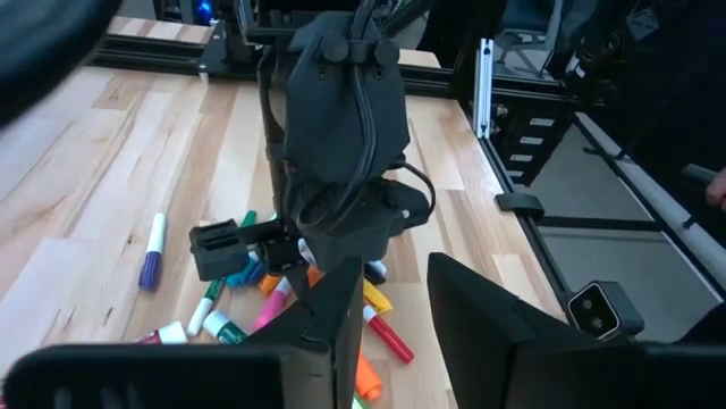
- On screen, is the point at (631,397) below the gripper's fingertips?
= yes
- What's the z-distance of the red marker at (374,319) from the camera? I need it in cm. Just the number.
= 32.1
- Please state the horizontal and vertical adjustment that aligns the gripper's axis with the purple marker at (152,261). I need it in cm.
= left 19.9, then down 10.0
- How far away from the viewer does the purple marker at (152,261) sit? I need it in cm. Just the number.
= 32.3
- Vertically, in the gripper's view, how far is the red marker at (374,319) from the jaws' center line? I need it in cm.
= down 14.6
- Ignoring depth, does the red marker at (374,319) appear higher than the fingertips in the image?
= no
